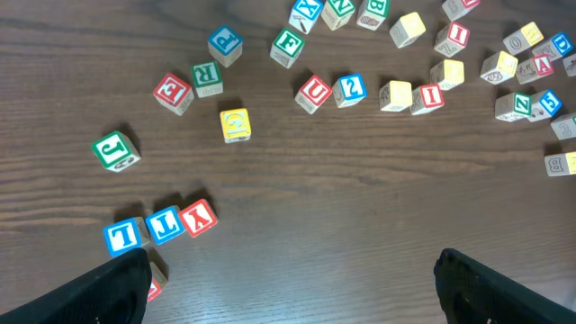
Question: Shove the plain cream wooden cube at (394, 94) away from the yellow cube at (235, 120): does it go left or right in this picture?
Answer: right

Question: From the camera's view, which of right or left makes the statement 'the yellow block at (410, 21) lies to the ___ of the yellow cube at (235, 120)' true?
Answer: right

Question: Which of the gripper's sides, right or left, faces the plain cream wooden cube at (394, 94) from the wrist camera's view?
Answer: right

Question: If only the right half of the picture were kept, would the yellow block at (410, 21) be cropped out?
Answer: no

